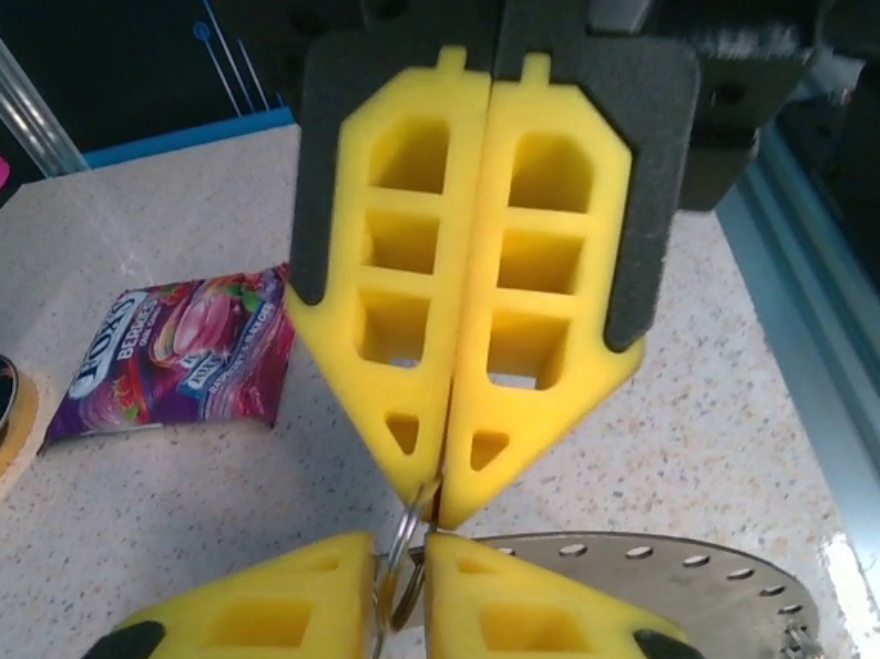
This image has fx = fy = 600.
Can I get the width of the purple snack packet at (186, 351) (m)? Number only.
0.138
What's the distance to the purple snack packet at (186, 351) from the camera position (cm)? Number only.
35.9
